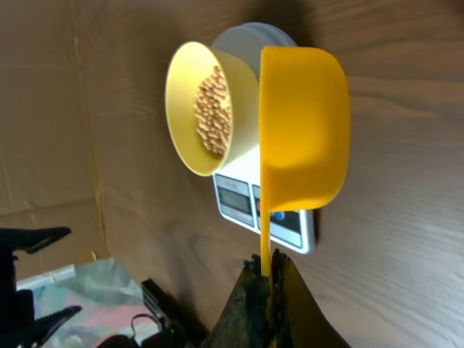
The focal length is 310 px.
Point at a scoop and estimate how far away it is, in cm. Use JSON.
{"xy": [304, 114], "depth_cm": 9.6}
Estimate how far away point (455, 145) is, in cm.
20.5
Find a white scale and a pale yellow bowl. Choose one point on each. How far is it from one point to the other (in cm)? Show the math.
White scale: at (242, 42), depth ≈ 28.9 cm
Pale yellow bowl: at (197, 57), depth ≈ 29.2 cm
Offset in the image plane ≈ 4.4 cm
Depth offset = 29.2 − 28.9 = 0.3 cm
Total distance = √(offset in the image plane² + depth offset²) = √(4.4² + 0.3²) = 4.4 cm
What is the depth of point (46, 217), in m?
0.91
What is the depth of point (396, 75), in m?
0.23
